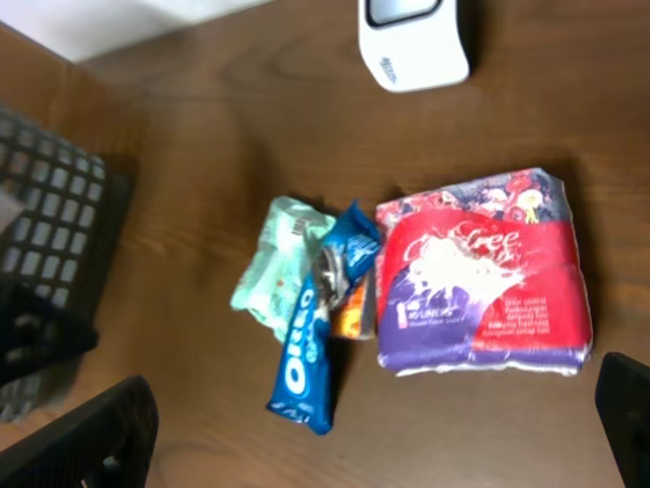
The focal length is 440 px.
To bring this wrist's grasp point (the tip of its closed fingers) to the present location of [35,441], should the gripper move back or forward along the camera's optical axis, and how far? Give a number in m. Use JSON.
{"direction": "back", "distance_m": 0.023}

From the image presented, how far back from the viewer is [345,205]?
0.410 metres

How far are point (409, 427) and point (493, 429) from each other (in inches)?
2.47

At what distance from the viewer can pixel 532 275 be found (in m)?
0.243

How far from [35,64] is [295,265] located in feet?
2.540

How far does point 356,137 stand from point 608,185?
8.80 inches

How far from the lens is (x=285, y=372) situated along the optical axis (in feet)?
1.188

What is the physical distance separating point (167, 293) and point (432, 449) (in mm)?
358

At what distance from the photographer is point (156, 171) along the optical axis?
61.8cm

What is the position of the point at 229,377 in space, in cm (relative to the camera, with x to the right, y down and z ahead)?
(-9.3, 13.2, 44.5)

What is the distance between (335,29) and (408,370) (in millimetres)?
374

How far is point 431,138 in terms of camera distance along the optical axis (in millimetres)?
374

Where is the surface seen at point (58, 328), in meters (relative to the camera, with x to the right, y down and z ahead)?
(-0.177, 0.057, 0.309)

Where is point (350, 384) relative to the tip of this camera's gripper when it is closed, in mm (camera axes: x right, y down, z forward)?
(13, 81, 268)

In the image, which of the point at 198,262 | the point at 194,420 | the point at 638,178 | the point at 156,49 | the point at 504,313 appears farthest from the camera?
the point at 156,49

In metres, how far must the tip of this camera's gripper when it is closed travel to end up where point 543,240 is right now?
0.197

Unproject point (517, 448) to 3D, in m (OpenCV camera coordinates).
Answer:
(0.126, 0.134, 0.277)

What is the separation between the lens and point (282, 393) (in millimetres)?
369

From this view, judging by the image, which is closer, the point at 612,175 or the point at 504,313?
the point at 504,313

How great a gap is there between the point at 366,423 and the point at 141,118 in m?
0.562

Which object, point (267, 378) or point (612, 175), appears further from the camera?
point (267, 378)

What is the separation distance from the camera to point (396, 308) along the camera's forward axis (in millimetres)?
292

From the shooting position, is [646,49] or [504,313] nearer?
[504,313]

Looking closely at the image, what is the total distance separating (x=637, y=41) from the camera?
293 mm

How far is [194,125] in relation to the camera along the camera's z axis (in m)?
0.592

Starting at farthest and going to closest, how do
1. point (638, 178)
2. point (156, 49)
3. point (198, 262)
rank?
point (156, 49) > point (198, 262) > point (638, 178)

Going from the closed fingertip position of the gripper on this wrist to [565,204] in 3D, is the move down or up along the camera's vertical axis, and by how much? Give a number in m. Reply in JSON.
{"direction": "up", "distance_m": 0.059}
